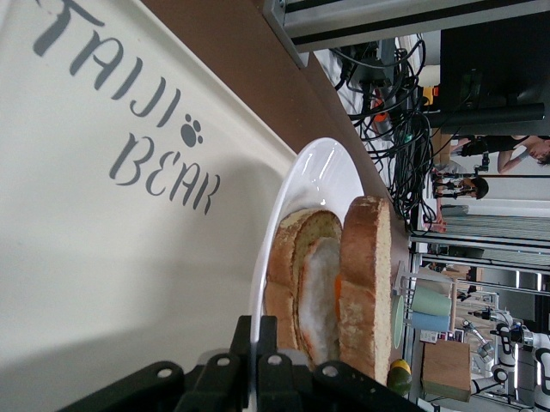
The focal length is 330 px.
- Has the spot at x=127, y=134 got more than 39 cm of space between it and the camera? (yes/no)
= no
- For this image, determine the depth of the spot at x=361, y=213. (in cm) Round it.
= 19
- Check whether the distance from the camera to the spot at x=12, y=129 exceeds 30 cm. (yes/no)
= no
